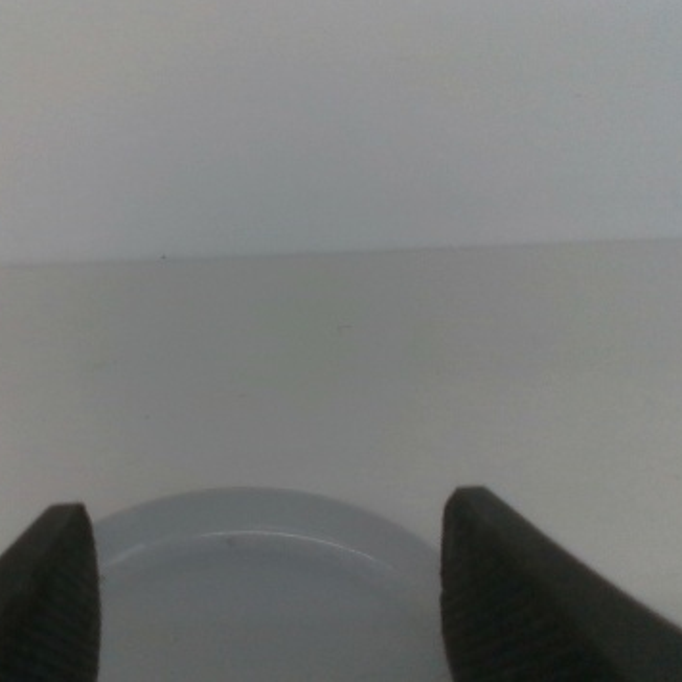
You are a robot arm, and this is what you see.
Question: Need the left-right offset of the grey bowl at <248, 566> wrt the fingertips.
Answer: Left 0.003 m.

Question: I want to know how far the grey bowl at <248, 566> is from the camera.
A. 0.608 m
B. 0.357 m
C. 1.764 m
D. 1.036 m
Answer: B.

Question: how far up or down should you move the gripper, in its own frame, to line up on the grey bowl at <248, 566>?
A. down 0.143 m
B. up 0.143 m
Answer: A.

